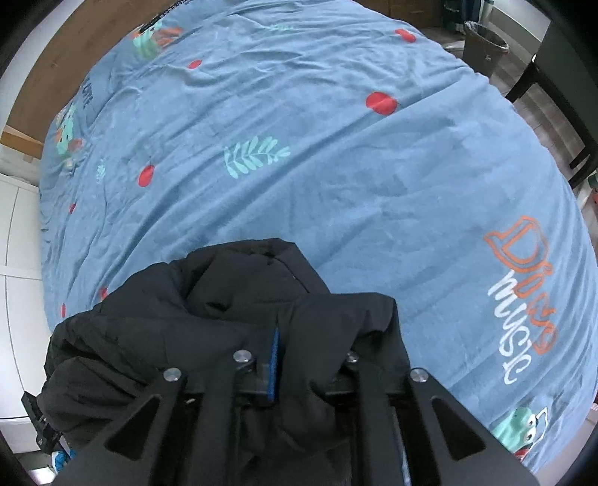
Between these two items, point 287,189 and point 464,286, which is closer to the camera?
point 464,286

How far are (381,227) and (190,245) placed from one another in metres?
0.223

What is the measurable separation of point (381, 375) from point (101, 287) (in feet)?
1.599

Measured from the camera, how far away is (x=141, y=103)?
0.377 m

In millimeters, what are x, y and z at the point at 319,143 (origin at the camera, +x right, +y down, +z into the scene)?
(28, -125, 242)

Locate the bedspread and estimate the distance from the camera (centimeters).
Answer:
(336,168), 23.3 centimeters

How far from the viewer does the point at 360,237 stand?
0.220m

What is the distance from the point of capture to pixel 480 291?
0.573 ft

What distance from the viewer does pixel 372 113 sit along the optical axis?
230 millimetres

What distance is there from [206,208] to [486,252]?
0.329 metres

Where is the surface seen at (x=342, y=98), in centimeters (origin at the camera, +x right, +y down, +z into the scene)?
(6.1, -19.9, 24.4)

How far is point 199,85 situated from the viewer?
315 millimetres

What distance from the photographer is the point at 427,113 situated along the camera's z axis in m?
0.208

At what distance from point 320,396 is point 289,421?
2.0cm

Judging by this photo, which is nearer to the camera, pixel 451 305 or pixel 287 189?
pixel 451 305

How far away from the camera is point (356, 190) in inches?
8.89

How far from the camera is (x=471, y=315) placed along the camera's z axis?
0.175 m

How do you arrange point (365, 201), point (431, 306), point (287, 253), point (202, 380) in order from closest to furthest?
1. point (202, 380)
2. point (287, 253)
3. point (431, 306)
4. point (365, 201)
